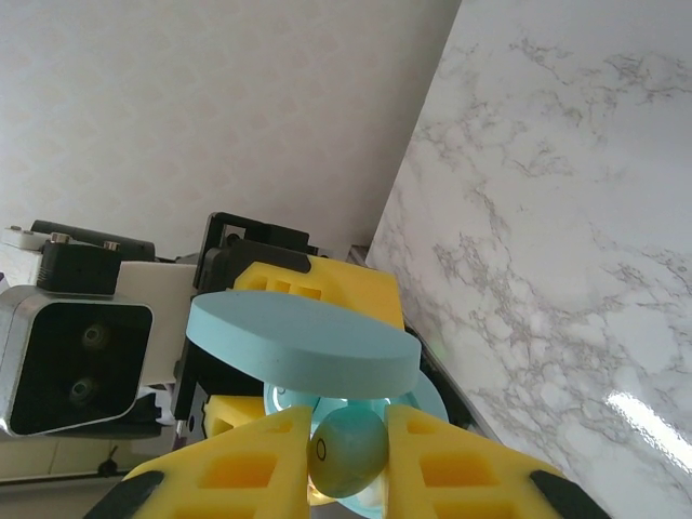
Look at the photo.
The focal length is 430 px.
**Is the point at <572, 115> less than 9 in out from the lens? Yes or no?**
no

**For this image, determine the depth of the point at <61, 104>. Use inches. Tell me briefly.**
21 in or so.

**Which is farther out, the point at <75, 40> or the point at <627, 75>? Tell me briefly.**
That's the point at <75, 40>.

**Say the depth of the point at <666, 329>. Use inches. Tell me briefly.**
13 in from the camera.

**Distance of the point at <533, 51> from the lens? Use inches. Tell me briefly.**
Estimated at 18 in.

